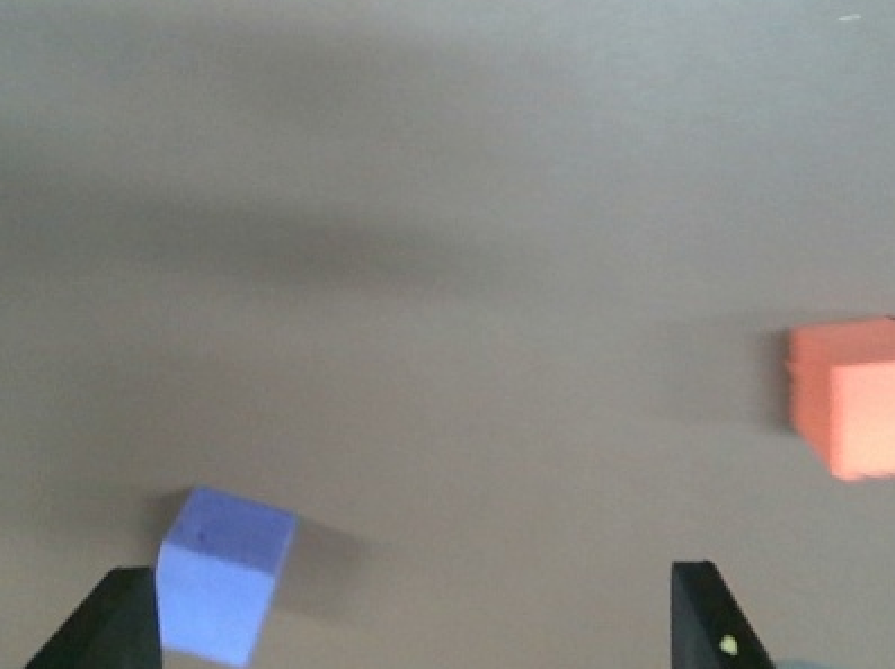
**Question:** how far the orange-red block from gripper fingers
[centimeters]
**Answer:** 31.6 centimetres

**Question:** The gripper must shift which way to line up with the purple cube, left or right?
**Answer:** Left

**Question:** Please report the distance between the lens and the purple cube. [centimeters]
**Answer:** 44.2 centimetres

